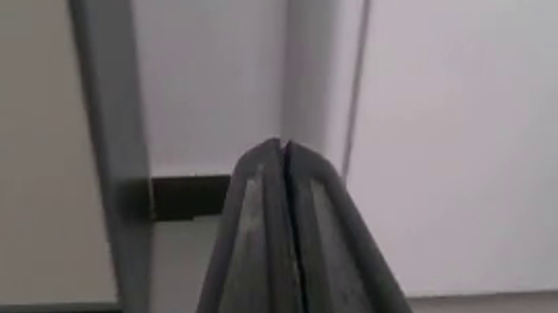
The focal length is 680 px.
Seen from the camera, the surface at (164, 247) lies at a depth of 81.7 cm.
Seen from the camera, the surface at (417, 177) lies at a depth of 53.2 cm.
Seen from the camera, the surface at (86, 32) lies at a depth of 42.9 cm.
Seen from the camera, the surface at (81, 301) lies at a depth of 57.1 cm.
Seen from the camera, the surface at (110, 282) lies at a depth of 56.2 cm.
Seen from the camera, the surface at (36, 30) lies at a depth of 42.4 cm.
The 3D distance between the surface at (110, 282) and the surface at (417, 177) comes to 26.6 cm.
